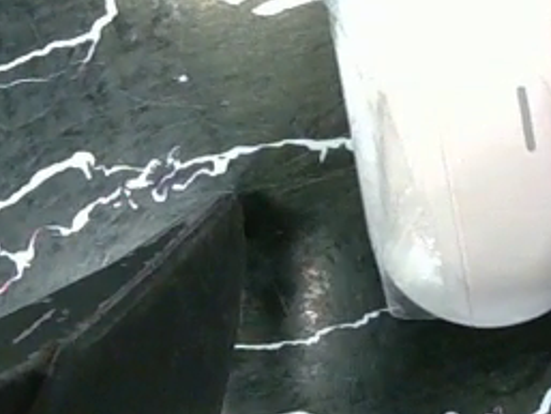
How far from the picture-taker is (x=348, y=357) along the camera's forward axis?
0.16 metres

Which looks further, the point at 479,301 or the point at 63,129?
the point at 63,129

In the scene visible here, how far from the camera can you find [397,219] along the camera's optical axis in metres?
0.13

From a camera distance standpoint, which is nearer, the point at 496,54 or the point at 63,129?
the point at 496,54

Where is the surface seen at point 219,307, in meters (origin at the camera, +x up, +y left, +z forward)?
(-0.015, 0.008, 0.134)

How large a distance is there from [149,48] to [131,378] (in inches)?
2.95

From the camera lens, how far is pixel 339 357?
0.16 m

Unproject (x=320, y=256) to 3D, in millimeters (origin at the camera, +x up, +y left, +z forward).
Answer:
(-9, -9, 158)

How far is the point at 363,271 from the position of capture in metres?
0.16

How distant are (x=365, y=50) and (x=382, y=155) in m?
0.02

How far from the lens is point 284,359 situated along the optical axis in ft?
0.53

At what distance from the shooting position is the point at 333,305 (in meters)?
0.16

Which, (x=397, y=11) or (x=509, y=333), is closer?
(x=397, y=11)

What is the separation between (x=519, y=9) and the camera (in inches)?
4.77

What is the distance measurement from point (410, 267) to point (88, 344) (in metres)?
0.06

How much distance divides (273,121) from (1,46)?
0.05 metres

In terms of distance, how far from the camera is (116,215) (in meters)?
0.16

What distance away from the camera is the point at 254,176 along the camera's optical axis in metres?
0.16

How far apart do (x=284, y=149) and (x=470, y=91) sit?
4.2 cm

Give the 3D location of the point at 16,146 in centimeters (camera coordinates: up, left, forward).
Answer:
(1.2, 4.7, 16.5)

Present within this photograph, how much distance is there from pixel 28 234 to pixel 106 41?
39 millimetres
